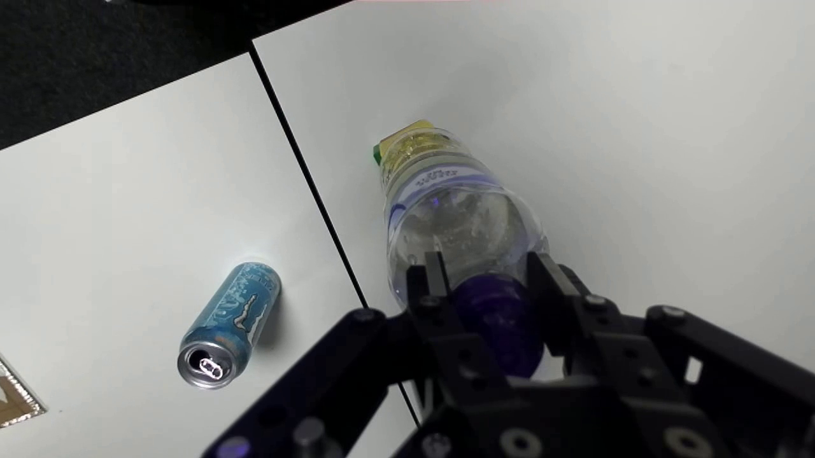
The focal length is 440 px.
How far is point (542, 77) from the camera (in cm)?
48.9
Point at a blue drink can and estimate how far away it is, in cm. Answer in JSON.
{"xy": [219, 341], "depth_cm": 40.1}
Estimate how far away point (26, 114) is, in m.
1.164
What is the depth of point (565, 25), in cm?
47.2
